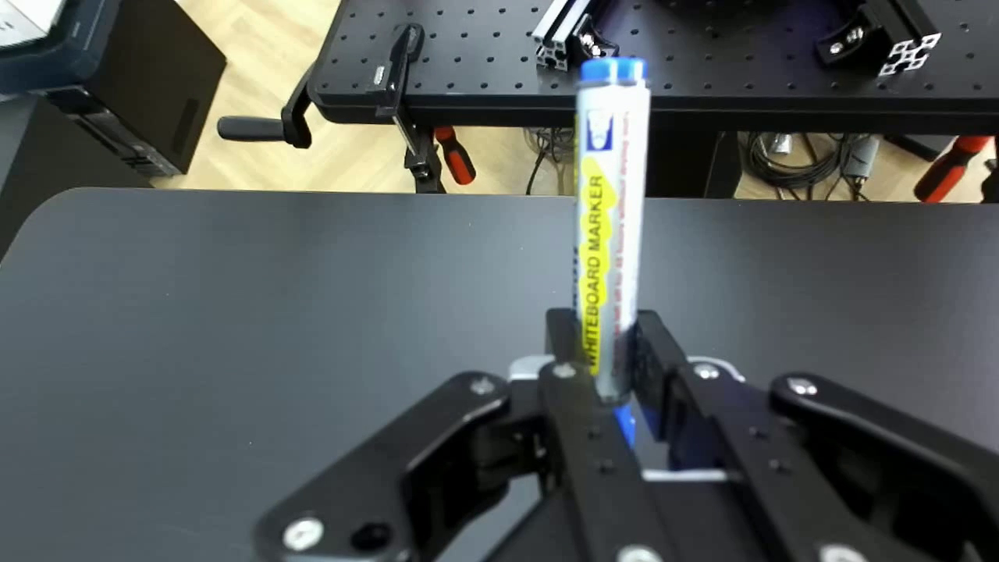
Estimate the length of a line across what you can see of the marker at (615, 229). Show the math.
Real size ≈ 1.7 cm
Edges: (577, 229), (642, 230)
Size in pixels = √((642 - 577)² + (230 - 229)²) = 65 px
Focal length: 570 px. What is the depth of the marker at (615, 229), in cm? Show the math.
Distance from the camera = focal length · real size / size in pixels = 570 · 1.7 / 65 = 14.9 cm
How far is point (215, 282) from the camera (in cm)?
51.0
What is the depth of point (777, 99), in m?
0.431
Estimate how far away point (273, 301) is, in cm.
49.1
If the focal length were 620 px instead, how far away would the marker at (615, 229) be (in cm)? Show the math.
Distance from the camera = focal length · real size / size in pixels = 620 · 1.7 / 65 = 16.2 cm
